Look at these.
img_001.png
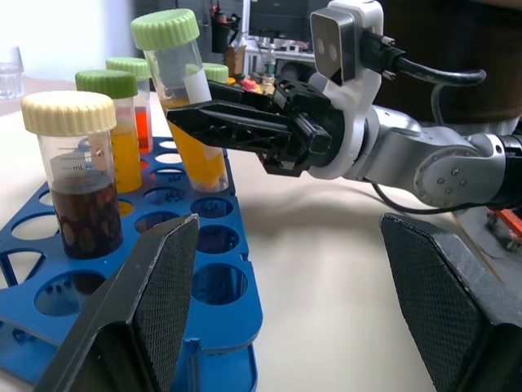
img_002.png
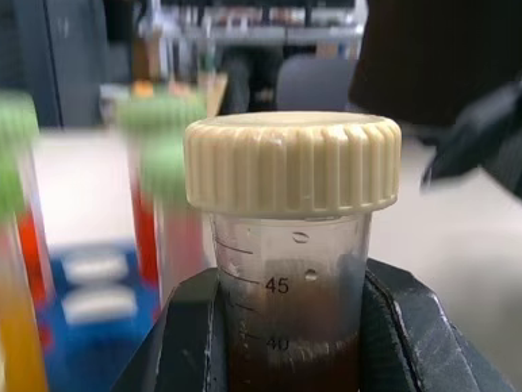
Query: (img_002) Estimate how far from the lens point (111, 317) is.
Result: 0.195 m
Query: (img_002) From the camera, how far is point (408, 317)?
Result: 0.073 m
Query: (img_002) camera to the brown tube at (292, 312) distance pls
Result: 0.077 m
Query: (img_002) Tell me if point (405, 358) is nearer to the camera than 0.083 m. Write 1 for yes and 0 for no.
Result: 1
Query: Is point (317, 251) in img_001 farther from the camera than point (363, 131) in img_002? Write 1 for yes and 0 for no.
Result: 1
